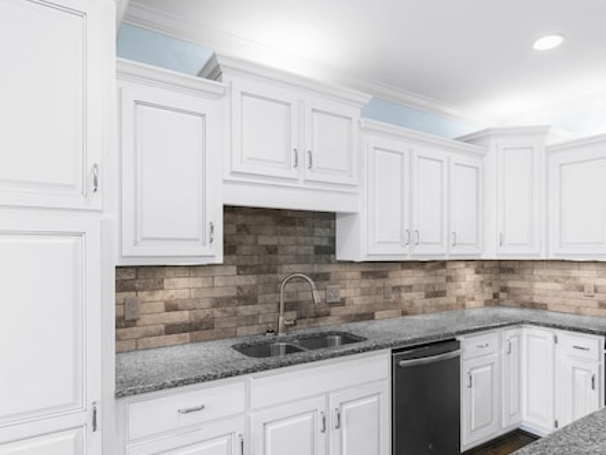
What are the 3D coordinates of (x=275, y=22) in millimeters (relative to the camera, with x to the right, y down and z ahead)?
(-146, -1145, 2675)

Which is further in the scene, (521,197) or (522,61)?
(521,197)

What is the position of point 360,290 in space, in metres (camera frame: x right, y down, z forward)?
(0.43, 0.47, 3.36)

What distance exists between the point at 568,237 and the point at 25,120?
3428 millimetres

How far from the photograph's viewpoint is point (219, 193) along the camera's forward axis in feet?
7.90

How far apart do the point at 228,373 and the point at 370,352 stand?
2.80 ft

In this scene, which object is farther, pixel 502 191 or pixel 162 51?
pixel 502 191

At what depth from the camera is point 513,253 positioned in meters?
3.62

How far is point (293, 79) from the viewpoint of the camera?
263 cm

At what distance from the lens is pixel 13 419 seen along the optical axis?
1542 mm

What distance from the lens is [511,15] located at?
2.47m

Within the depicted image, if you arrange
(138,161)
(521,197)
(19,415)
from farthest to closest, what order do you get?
(521,197) > (138,161) > (19,415)

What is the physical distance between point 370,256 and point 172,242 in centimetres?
133

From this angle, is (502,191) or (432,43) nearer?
(432,43)

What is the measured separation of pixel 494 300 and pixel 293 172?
2555mm

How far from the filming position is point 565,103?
375cm

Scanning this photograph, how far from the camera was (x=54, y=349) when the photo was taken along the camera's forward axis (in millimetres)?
1614

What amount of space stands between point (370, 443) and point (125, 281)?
1591 millimetres

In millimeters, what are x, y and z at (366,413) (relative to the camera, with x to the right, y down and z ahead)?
(354, 1035, 2504)

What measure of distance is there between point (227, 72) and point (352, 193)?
3.36ft

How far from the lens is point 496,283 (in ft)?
13.6

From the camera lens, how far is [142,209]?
2205 millimetres

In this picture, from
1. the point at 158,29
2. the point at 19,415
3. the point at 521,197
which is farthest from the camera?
the point at 521,197
